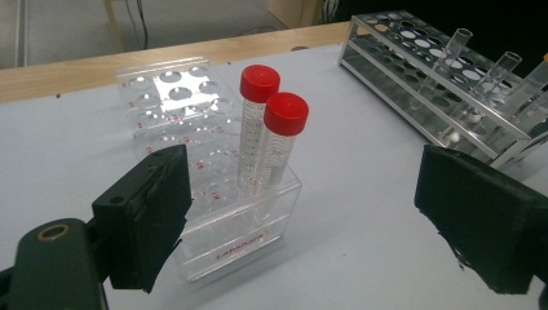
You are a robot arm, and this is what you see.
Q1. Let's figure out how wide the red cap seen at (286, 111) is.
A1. 0.019 metres

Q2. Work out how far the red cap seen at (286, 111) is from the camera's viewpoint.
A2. 0.130 metres

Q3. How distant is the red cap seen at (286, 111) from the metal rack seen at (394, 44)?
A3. 0.265 metres

